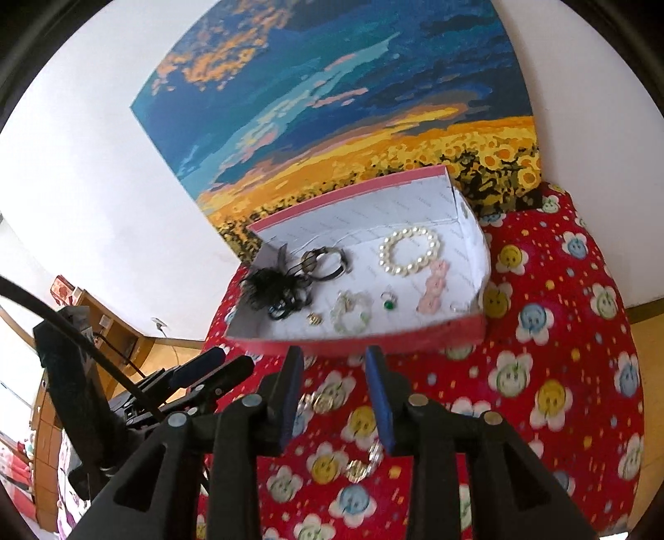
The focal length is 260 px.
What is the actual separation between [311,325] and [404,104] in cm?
26.3

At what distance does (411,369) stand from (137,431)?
8.42 inches

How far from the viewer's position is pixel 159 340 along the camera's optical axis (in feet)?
5.382

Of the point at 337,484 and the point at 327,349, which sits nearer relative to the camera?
the point at 337,484

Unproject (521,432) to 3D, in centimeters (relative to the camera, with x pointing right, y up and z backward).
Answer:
(13.9, -10.6, -12.6)

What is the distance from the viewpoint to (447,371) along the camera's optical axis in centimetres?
18.8

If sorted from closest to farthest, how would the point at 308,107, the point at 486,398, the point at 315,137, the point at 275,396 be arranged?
the point at 275,396
the point at 486,398
the point at 308,107
the point at 315,137

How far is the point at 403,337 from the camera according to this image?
0.612 ft

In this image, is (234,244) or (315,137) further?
(234,244)

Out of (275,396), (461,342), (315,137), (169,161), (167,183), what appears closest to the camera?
(275,396)

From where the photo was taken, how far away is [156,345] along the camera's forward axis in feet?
5.635

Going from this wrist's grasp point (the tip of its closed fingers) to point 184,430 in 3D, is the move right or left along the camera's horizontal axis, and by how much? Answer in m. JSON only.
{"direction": "left", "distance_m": 0.047}

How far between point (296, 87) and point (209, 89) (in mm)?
120

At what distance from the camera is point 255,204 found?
1.133ft

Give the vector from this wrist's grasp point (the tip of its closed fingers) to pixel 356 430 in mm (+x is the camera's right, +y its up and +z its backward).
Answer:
(19, -87, -66)

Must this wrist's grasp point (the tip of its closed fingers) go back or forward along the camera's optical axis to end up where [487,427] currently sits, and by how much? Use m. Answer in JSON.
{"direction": "back", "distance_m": 0.069}

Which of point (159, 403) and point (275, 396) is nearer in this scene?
point (275, 396)

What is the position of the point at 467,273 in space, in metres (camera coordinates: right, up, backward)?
(0.135, 0.015, -0.230)

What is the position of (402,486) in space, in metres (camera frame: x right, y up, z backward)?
(0.053, -0.152, -0.147)

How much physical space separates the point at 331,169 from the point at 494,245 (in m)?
0.204

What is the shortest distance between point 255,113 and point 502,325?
342 millimetres

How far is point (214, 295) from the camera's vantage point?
716 millimetres

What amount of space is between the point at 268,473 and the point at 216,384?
13.1 cm

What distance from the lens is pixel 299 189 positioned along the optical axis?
0.310 m

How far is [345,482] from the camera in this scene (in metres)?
0.168

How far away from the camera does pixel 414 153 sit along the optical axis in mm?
236

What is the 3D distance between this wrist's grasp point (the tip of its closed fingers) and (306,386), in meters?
0.137
